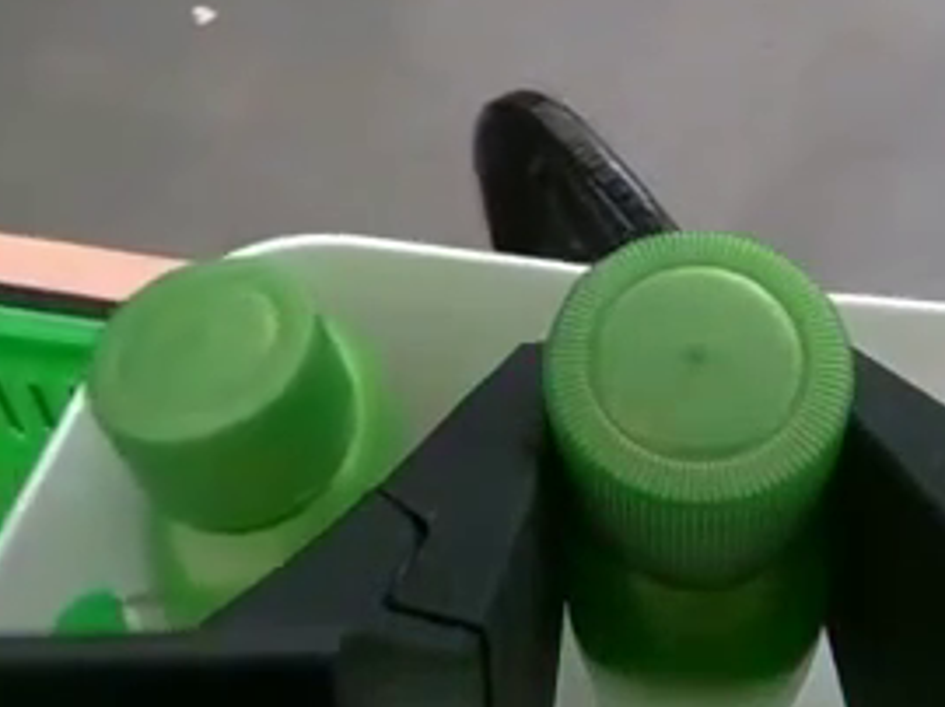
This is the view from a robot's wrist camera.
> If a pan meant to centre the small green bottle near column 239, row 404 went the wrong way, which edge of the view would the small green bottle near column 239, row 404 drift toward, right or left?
Left
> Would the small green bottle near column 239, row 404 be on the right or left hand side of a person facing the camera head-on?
Right
